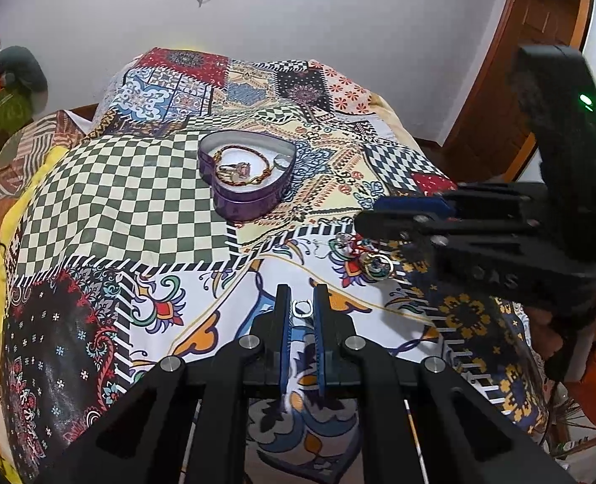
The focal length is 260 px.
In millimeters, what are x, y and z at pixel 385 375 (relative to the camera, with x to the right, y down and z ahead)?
(25, 39, 65)

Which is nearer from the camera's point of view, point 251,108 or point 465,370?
point 465,370

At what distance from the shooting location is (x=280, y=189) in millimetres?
230

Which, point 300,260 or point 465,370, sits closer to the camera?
point 465,370

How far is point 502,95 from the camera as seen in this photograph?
1207mm

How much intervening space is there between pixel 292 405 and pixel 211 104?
544mm

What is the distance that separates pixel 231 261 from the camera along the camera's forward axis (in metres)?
0.194

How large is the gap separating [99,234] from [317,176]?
211 millimetres

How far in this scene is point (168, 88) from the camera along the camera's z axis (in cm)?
41.9

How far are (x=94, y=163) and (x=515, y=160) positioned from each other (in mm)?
1411

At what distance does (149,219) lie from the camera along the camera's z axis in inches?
7.92

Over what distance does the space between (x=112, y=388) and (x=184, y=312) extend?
0.240 ft

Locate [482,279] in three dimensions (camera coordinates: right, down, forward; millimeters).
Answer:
(68, 15, 77)

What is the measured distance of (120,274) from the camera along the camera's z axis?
0.500 feet

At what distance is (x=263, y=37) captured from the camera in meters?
1.046

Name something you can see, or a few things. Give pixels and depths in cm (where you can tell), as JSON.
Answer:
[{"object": "patchwork bedspread", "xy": [136, 193], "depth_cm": 21.0}, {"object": "purple heart-shaped tin", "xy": [247, 176], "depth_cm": 22.9}, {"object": "small silver hoop earring", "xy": [302, 309]}]

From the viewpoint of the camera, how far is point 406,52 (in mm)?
1268

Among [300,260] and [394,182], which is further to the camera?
[394,182]
